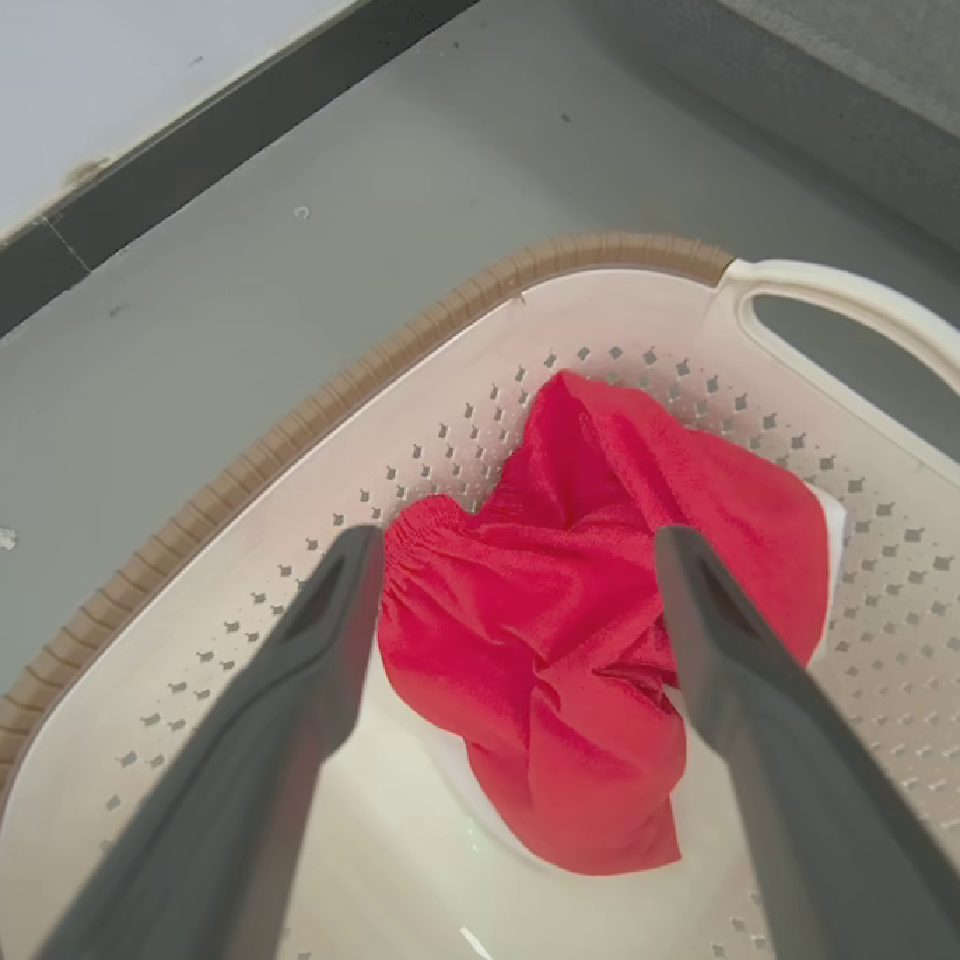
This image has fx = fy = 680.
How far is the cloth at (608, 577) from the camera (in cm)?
26.0
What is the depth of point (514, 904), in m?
0.271
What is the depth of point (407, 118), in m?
0.447
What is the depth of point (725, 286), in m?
0.221
